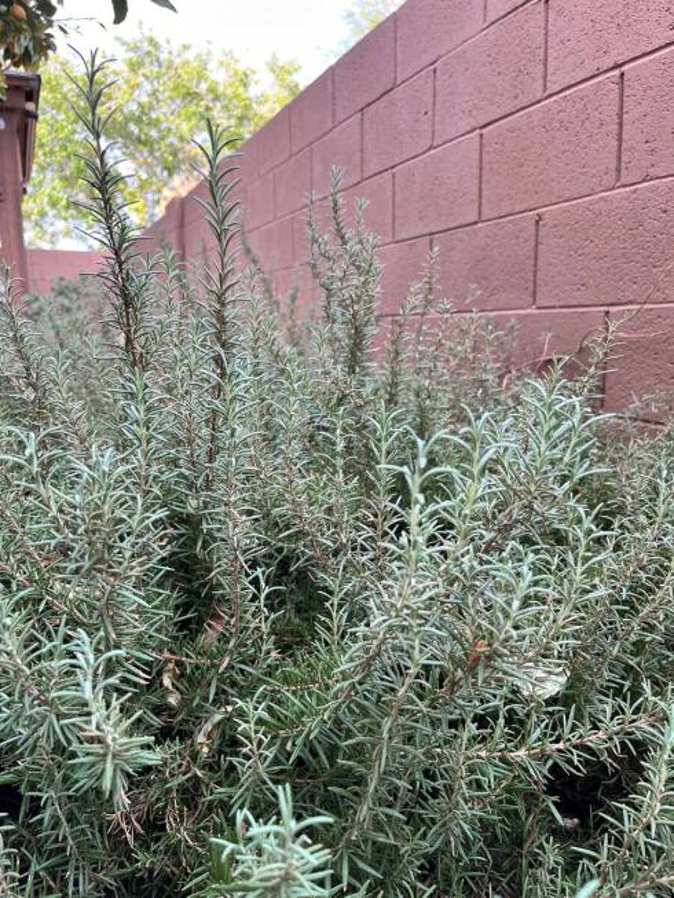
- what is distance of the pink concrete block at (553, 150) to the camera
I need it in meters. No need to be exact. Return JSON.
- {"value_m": 2.1}
